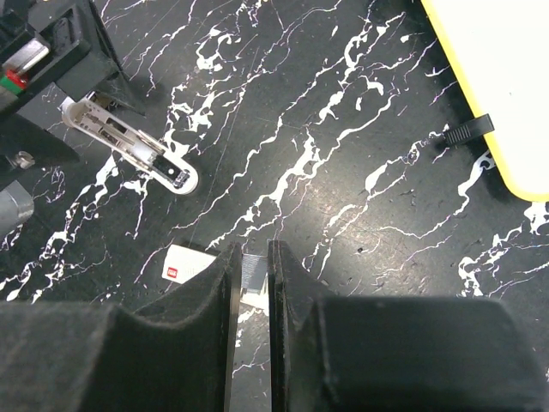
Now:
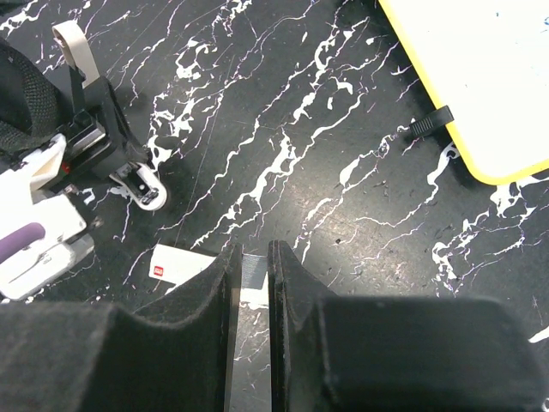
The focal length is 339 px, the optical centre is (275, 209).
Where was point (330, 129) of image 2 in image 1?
[357, 131]
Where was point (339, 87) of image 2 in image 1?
[369, 86]
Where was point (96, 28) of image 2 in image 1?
[113, 12]
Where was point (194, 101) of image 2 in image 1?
[214, 95]
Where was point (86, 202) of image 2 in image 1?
[98, 195]
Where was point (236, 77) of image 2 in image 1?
[260, 71]
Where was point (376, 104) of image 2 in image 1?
[407, 107]
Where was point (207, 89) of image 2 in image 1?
[228, 82]
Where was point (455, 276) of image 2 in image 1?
[481, 293]
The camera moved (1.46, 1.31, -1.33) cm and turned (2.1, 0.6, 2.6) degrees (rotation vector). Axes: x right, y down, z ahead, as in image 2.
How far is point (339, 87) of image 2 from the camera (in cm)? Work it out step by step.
Same point in image 1: (369, 86)
Lens distortion: small
Without the rotation = (369, 86) rotated by (-2.1, -0.6, -2.6) degrees = (359, 96)
Parallax in x = 359 − 339 = 20 px
Pixels from centre = 359 − 275 = 84 px
Depth = (focal length × move right − pixels from centre × move ahead) / parallax = (339 × 1.46 − 84 × (-1.33)) / 20 = (494.94 − (-111.72)) / 20 = 606.66 / 20 = 30.3 cm
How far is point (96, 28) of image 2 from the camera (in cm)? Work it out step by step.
Same point in image 1: (113, 12)
Lens distortion: small
Without the rotation = (113, 12) rotated by (-2.1, -0.6, -2.6) degrees = (104, 35)
Parallax in x = 104 − 96 = 8 px, too small to triangulate
Depth ≈ 33.9 cm
